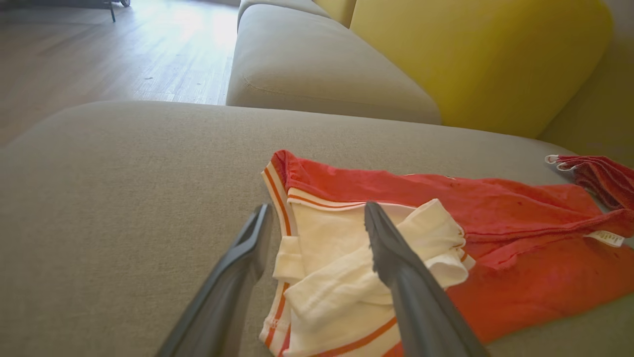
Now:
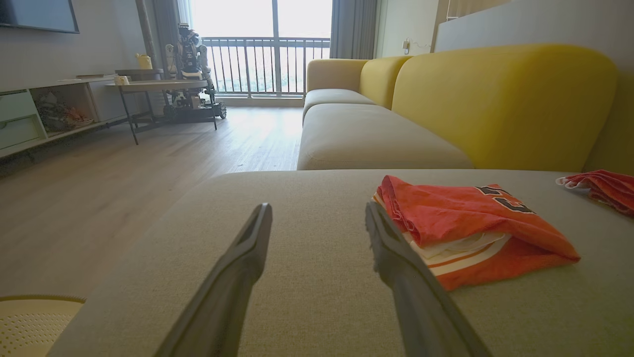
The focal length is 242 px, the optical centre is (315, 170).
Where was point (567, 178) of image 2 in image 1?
[560, 158]
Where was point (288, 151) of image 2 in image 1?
[217, 65]
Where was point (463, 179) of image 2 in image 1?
[455, 146]
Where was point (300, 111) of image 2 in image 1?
[235, 10]
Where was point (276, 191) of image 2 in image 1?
[181, 154]
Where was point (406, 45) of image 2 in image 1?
out of view
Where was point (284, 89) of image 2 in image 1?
out of view
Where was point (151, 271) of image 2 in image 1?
out of view
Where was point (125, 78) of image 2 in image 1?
out of view
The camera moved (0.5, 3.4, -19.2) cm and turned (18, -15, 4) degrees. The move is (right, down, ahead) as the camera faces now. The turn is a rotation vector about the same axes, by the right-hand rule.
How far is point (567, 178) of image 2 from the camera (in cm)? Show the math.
In image 1: (560, 158)
Lens distortion: too large to triangulate
Estimated depth ≈ 46.1 cm
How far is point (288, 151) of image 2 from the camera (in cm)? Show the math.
In image 1: (217, 65)
Lens distortion: small
Without the rotation = (217, 65) rotated by (-18, 15, -4) degrees = (286, 155)
Parallax in y = 155 - 151 = 4 px, too small to triangulate
Estimated depth ≈ 180.1 cm
